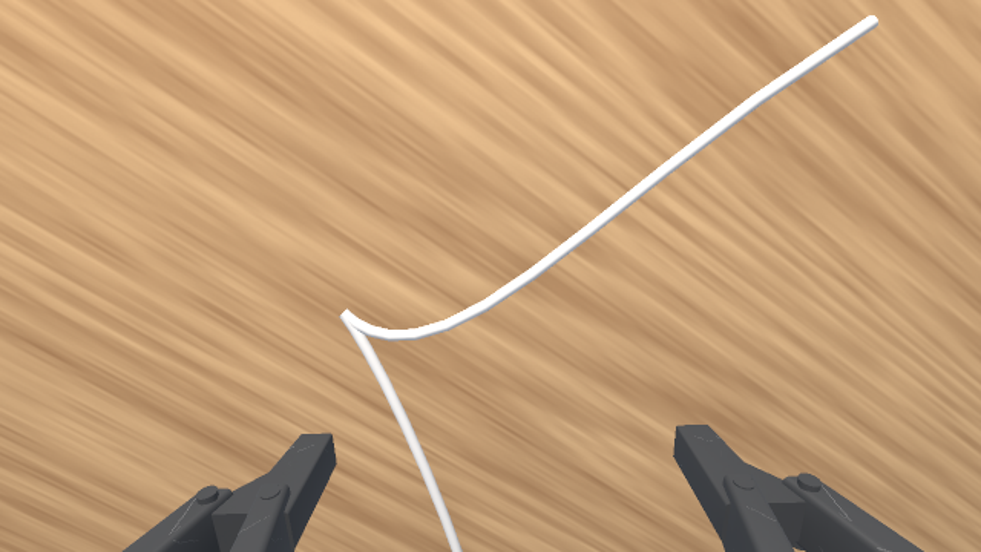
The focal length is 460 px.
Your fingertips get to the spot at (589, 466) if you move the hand 0.041 meters to the right, 0.058 meters down and 0.062 meters forward.
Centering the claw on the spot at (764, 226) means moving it 0.104 meters to the right and 0.053 meters up.
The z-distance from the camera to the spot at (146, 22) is 0.157 meters.
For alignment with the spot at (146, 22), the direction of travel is left.
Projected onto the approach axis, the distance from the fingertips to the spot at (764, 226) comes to 0.066 meters.
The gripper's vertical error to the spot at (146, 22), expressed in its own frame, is 0.125 meters up.
